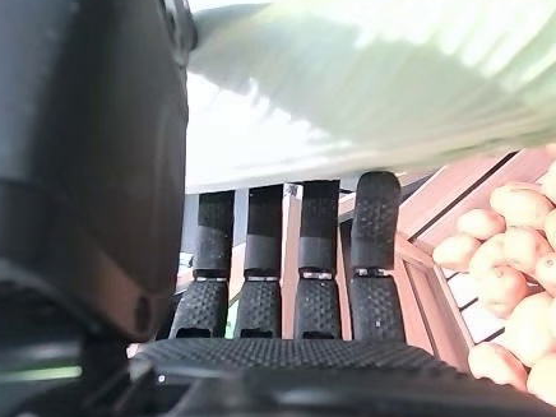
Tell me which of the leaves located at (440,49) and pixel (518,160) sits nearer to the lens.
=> leaves located at (440,49)
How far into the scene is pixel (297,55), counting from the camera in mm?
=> 119
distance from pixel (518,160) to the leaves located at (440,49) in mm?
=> 594
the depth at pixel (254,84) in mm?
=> 125
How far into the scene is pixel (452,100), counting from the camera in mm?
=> 117
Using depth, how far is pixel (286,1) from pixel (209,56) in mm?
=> 28
